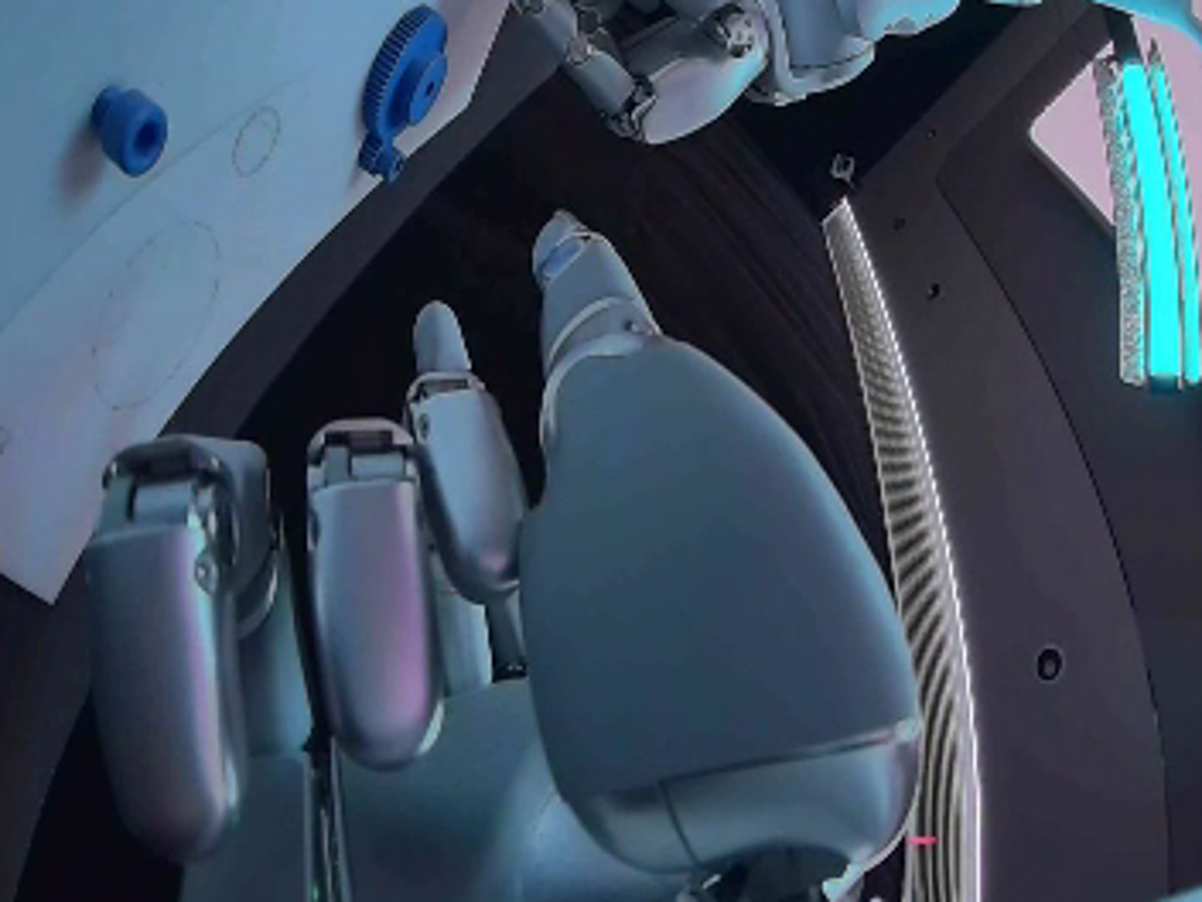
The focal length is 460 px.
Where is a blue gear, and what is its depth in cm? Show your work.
Position in the image: (408, 73)
Endpoints: (363, 165), (437, 15)
Apparent size = sqrt((437 - 363)**2 + (165 - 15)**2) = 167 px
Real size ~ 7.4 cm
Distance from the camera = focal length * real size / apparent size = 460 * 7.4 / 167 = 20.4 cm
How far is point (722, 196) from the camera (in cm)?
159.1
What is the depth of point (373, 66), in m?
0.183
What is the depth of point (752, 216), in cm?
171.6
